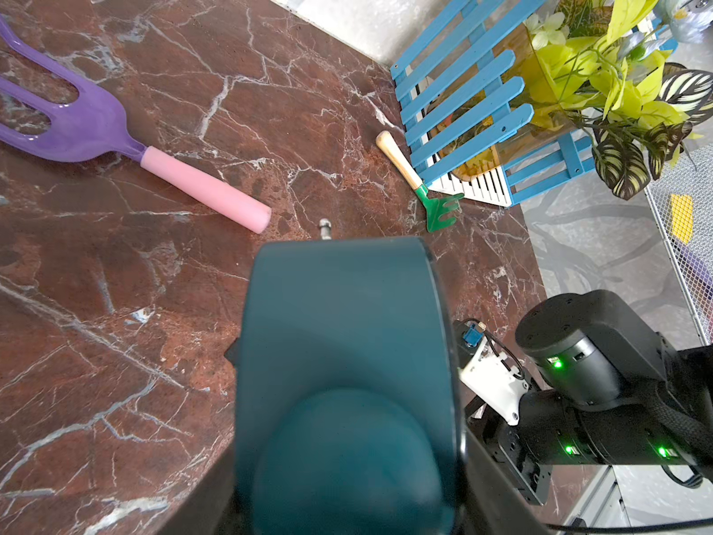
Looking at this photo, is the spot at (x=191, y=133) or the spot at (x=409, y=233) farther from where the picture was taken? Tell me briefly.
It's the spot at (x=409, y=233).
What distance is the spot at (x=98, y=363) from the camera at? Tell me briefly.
Approximately 190 mm.
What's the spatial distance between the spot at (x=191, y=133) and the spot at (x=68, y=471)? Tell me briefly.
~243 mm
